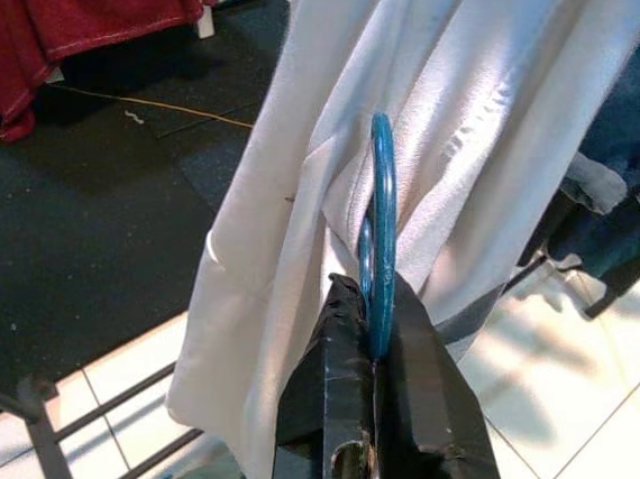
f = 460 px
**Question:** What's the distance to point (26,42) from the camera position?
**Answer:** Around 94.0 cm

**Question:** is point (548,334) closer than 200 cm to the camera
Yes or no?
**Answer:** Yes

**Question:** Of point (39,444) and point (424,407), which has the smaller depth?
**Answer:** Point (424,407)

**Question:** Which is closer to where the photo was taken from, point (395,334) or point (103,418)?
**Answer:** Point (395,334)

**Question:** Tell me the distance from the viewpoint to point (364,410).
**Answer:** Around 6.4 cm

